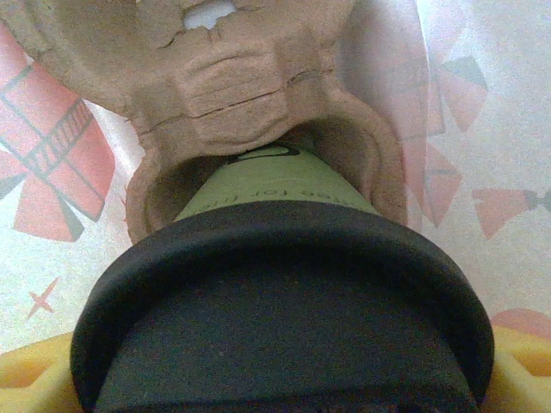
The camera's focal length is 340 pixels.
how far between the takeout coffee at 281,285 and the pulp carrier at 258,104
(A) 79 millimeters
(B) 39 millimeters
A
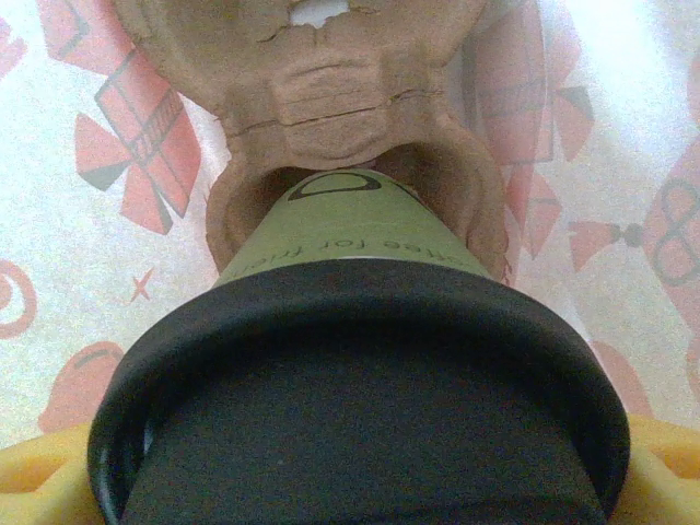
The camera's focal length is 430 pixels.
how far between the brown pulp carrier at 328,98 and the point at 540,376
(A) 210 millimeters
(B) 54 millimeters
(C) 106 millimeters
C
